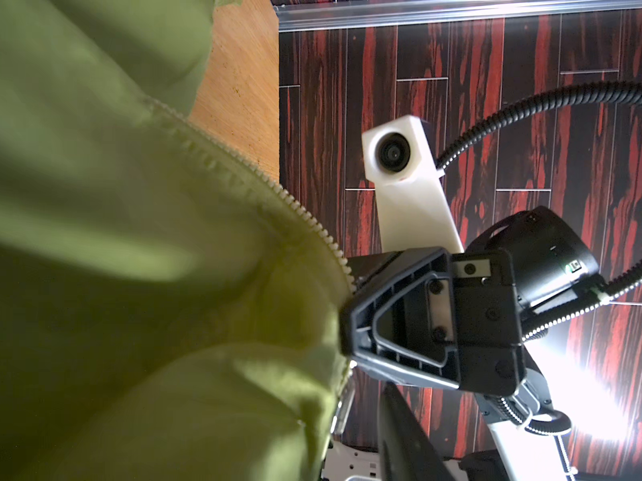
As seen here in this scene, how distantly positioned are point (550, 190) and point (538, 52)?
0.888 feet

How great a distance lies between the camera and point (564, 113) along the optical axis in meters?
0.547

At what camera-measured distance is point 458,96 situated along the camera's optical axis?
22.96 inches

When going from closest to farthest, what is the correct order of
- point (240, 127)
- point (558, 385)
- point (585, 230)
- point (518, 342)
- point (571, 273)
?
point (518, 342) → point (571, 273) → point (240, 127) → point (585, 230) → point (558, 385)

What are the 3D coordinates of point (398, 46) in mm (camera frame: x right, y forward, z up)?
(173, 597, 401)

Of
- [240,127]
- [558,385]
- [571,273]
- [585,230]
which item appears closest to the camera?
[571,273]

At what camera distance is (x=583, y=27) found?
534 mm

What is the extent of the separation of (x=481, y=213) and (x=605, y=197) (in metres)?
0.247

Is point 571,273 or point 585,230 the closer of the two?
point 571,273

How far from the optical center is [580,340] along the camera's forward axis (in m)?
0.581

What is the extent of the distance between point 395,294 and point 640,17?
852 mm

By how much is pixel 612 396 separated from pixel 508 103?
2.200 feet

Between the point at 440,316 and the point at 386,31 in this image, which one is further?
the point at 386,31

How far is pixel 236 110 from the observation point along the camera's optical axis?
0.419m

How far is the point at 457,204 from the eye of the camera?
59.9 centimetres

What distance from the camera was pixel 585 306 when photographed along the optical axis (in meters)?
0.167

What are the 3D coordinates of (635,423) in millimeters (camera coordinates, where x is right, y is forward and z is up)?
(732, 582, -400)

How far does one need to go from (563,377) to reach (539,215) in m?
0.658

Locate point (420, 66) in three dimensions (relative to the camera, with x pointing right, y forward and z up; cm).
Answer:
(22.1, 59.3, 35.8)

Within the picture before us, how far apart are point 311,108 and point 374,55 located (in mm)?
174

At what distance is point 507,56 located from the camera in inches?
22.12

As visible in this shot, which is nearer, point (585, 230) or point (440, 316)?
point (440, 316)

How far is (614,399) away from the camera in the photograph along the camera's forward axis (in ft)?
1.915
